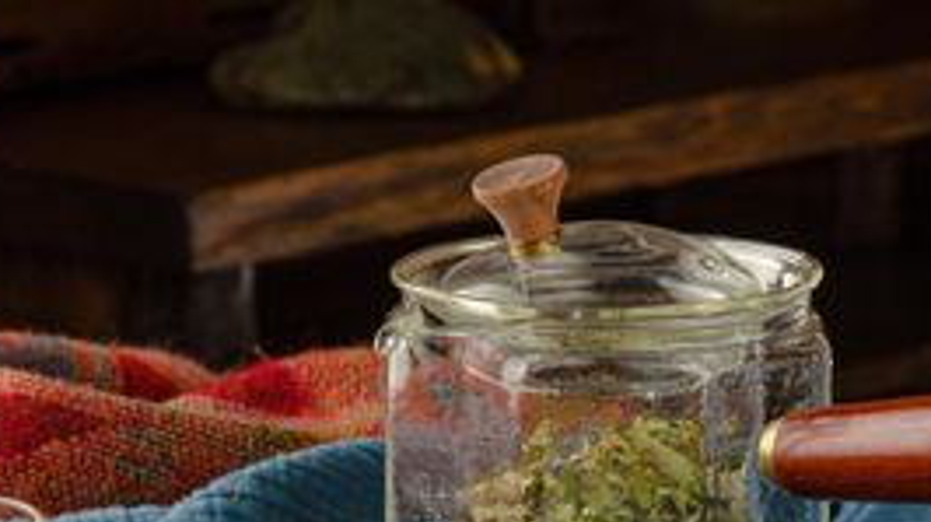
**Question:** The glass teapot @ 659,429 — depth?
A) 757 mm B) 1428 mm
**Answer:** B

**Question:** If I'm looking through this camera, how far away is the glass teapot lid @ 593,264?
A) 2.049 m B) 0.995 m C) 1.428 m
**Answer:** C

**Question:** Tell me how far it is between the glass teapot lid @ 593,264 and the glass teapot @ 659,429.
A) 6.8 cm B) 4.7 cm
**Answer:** B

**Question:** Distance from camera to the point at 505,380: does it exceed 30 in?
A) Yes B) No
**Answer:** A

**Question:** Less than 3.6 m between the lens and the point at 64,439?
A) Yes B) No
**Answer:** A

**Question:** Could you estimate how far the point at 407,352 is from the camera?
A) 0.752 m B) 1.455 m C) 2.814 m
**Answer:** B

